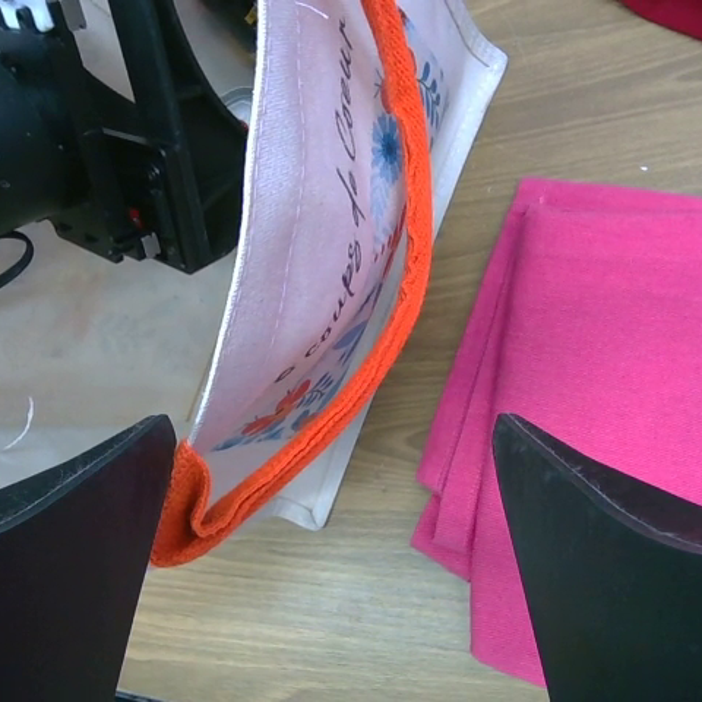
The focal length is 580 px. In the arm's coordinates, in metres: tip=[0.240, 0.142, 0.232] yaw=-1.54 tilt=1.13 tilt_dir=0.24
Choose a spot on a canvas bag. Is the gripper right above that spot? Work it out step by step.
Canvas bag: pixel (458, 84)
Spot straight below the gripper: (482, 455)
Gap right in the image ≈ -0.001 m
Gap up in the image ≈ 0.234 m
Image right, in the arm's axes = (cos(yaw), sin(yaw)) = (cos(-1.54), sin(-1.54)) = (0.031, -1.000)
Image up, in the arm's axes = (-sin(yaw), cos(yaw)) = (1.000, 0.031)
Move = gap right · image right + gap up · image up = -0.001 · (0.031, -1.000) + 0.234 · (1.000, 0.031) = (0.234, 0.008) m
Goal = tip + move = (0.240, 0.142) + (0.234, 0.008) = (0.474, 0.150) m
Distance to move = √(0.234² + 0.008²) = 0.234 m
Lined up (within 0.02 m)? 0.234 ≥ 0.02, so no
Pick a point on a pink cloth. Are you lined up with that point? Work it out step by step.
Pink cloth: pixel (644, 325)
Spot straight below the gripper: (482, 455)
Gap right in the image ≈ 0.088 m
Gap up in the image ≈ 0.063 m
Image right, in the arm's axes = (cos(yaw), sin(yaw)) = (cos(-1.54), sin(-1.54)) = (0.031, -1.000)
Image up, in the arm's axes = (-sin(yaw), cos(yaw)) = (1.000, 0.031)
Move = gap right · image right + gap up · image up = 0.088 · (0.031, -1.000) + 0.063 · (1.000, 0.031) = (0.066, -0.086) m
Goal = tip + move = (0.240, 0.142) + (0.066, -0.086) = (0.306, 0.056) m
Distance to move = √(0.066² + (-0.086)²) = 0.108 m
Lined up (within 0.02 m)? 0.108 ≥ 0.02, so no
